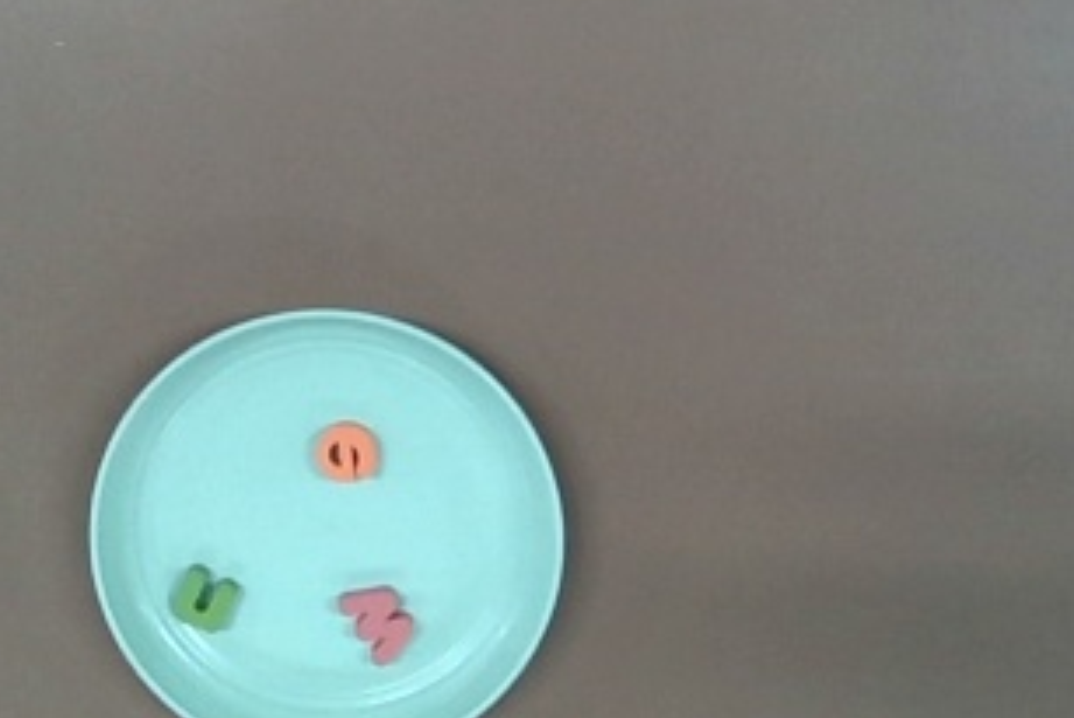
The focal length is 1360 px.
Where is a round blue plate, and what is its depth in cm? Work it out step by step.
Pixel: (215, 481)
Opposite edges: (92, 539), (561, 539)
Span in the image = 561 - 92 = 469 px
Physical span ≈ 19.7 cm
Depth = focal length · physical span / span in the image = 1360 · 19.7 / 469 = 57.1 cm
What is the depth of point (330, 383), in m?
0.574
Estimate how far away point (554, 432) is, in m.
0.580
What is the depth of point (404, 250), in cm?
57.2
